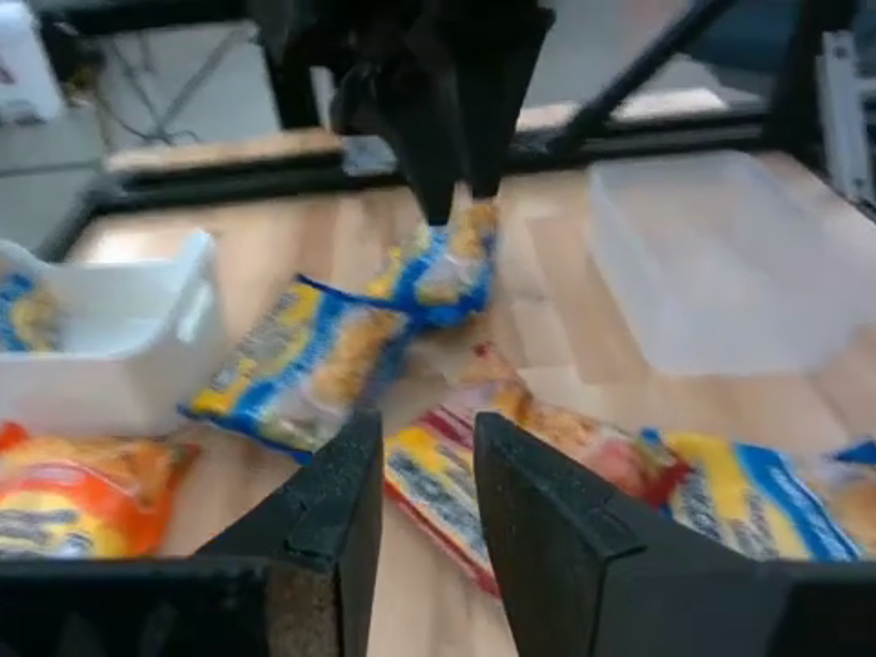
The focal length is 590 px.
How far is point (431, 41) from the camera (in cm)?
23.9
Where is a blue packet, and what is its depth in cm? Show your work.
Position in the image: (433, 280)
Edge pixels: (380, 298), (493, 254)
Size in pixels = √((493 − 380)² + (298 − 254)²) = 121 px
Actual size ≈ 8.9 cm
Distance = focal length × actual size / size in pixels = 590 × 8.9 / 121 = 43.4 cm
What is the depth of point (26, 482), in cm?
32.4
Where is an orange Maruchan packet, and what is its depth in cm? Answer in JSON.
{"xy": [64, 499], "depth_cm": 31.2}
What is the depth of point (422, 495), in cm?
30.2
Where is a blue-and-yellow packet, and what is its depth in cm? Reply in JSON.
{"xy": [311, 365], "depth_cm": 38.1}
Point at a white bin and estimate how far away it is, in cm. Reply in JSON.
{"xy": [137, 358], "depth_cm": 33.8}
